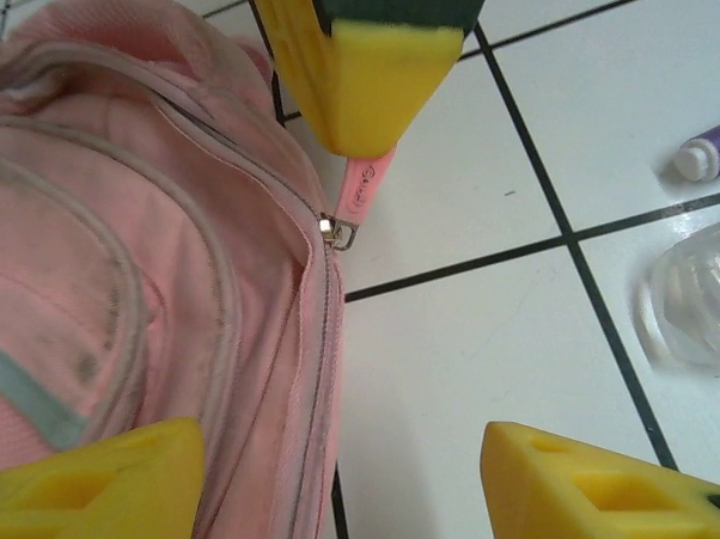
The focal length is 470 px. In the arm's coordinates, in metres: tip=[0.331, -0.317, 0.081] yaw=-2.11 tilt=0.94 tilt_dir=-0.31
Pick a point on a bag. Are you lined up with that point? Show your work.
Bag: at (147, 273)
Spot straight below the gripper: (404, 467)
Error right in the picture ~ -0.074 m
Error up in the picture ~ 0.058 m
Picture right, in the arm's axes = (cos(yaw), sin(yaw)) = (cos(-2.11), sin(-2.11)) = (-0.513, -0.858)
Picture up, in the arm's axes = (-sin(yaw), cos(yaw)) = (0.858, -0.513)
Move = error right * picture right + error up * picture up = -0.074 * (-0.513, -0.858) + 0.058 * (0.858, -0.513) = (0.088, 0.034) m
Target = tip + move = (0.331, -0.317) + (0.088, 0.034) = (0.419, -0.283) m
Length of the move = sqrt(0.088**2 + 0.034**2) = 0.094 m
Lined up (within 0.02 m)? 0.094 >= 0.02, so no
